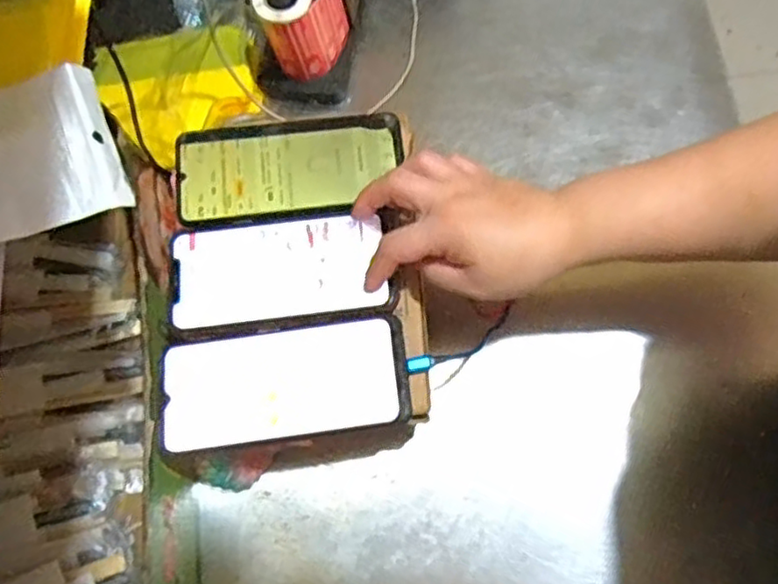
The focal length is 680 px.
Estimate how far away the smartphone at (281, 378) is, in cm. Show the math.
Edges: (164, 404), (396, 372)
Physical size parallel to the image plane ~ 15.7 cm
Size in the image = sqrt((396 - 164)**2 + (404 - 372)**2) = 234 px
Depth = focal length * physical size / size in the image = 680 * 15.7 / 234 = 45.6 cm
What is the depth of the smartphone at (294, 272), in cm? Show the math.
Edges: (171, 313), (388, 285)
Physical size parallel to the image plane ~ 15.3 cm
Size in the image = sqrt((388 - 171)**2 + (313 - 285)**2) = 219 px
Depth = focal length * physical size / size in the image = 680 * 15.3 / 219 = 47.5 cm
